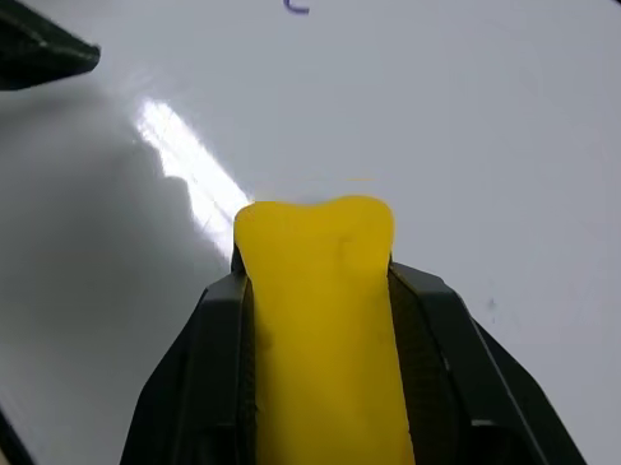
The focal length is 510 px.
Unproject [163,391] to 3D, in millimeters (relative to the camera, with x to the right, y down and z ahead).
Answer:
(-20, 22, 66)

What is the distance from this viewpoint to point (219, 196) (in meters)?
0.13

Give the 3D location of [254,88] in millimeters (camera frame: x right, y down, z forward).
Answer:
(-16, -41, 142)

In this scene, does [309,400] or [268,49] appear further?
[268,49]

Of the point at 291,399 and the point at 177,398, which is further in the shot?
the point at 291,399

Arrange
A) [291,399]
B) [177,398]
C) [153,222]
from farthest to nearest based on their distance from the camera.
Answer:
1. [153,222]
2. [291,399]
3. [177,398]

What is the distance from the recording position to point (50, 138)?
13.0 centimetres

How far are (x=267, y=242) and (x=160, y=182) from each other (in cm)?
4.8

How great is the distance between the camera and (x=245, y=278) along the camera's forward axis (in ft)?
0.30

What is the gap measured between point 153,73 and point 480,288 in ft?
0.35

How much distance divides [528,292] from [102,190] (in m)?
0.11

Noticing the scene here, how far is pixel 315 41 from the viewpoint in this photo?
0.489 feet

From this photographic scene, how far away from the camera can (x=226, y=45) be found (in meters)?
0.14

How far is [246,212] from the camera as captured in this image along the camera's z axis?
0.10m

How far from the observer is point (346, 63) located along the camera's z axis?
5.83 inches

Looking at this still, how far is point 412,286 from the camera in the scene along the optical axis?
8.7cm

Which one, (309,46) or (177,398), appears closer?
(177,398)

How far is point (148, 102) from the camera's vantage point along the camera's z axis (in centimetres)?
13.7

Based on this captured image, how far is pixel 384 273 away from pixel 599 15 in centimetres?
12.6

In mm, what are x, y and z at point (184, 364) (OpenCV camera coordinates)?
(-18, 19, 69)

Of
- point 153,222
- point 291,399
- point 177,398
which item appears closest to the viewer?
point 177,398

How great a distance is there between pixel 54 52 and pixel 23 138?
3.1 cm

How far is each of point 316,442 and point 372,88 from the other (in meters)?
0.10
